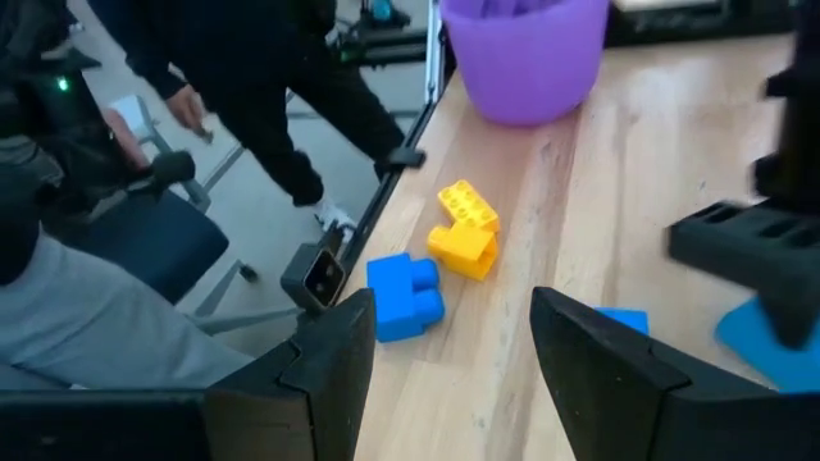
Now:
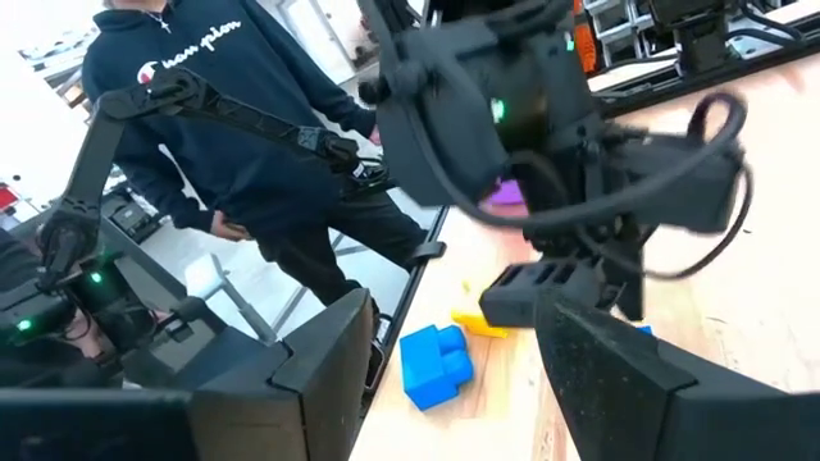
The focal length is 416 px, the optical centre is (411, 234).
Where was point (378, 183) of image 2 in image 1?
[352, 57]
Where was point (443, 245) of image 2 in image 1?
[423, 156]
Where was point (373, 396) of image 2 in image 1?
hidden
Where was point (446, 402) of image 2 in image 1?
[409, 339]
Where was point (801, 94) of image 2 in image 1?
out of view
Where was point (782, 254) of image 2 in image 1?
hidden
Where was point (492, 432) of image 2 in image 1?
[456, 381]
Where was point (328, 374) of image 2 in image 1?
on the gripper
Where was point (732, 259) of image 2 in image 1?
hidden
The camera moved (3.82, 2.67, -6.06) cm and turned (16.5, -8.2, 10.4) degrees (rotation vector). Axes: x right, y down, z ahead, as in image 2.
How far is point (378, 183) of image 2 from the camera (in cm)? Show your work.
Match in image 1: (352, 57)
Lens distortion: small
Corrected for the turn = (352, 57) rotated by (-16.5, 8.2, -10.4) degrees = (396, 194)
Disparity in x = 396 − 378 = 18 px
Pixels from centre = 396 − 411 = -15 px
Depth = (focal length × move right − pixels from centre × move ahead) / disparity = (416 × 3.82 − (-15) × (-6.06)) / 18 = (1589.12 − 90.9) / 18 = 1498.22 / 18 = 83.2 cm
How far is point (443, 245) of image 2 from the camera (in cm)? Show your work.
Match in image 1: (423, 156)
Lens distortion: small
Corrected for the turn = (423, 156) rotated by (-16.5, 8.2, -10.4) degrees = (479, 270)
Disparity in x = 479 − 443 = 36 px
Pixels from centre = 479 − 411 = 68 px
Depth = (focal length × move right − pixels from centre × move ahead) / disparity = (416 × 3.82 − 68 × (-6.06)) / 36 = (1589.12 − (-412.08)) / 36 = 2001.2 / 36 = 55.6 cm
